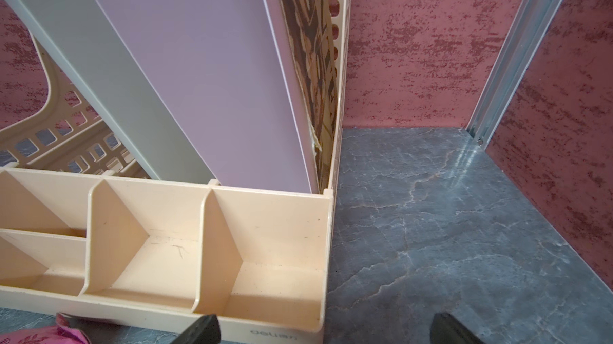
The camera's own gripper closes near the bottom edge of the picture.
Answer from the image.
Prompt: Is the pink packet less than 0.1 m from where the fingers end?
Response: no

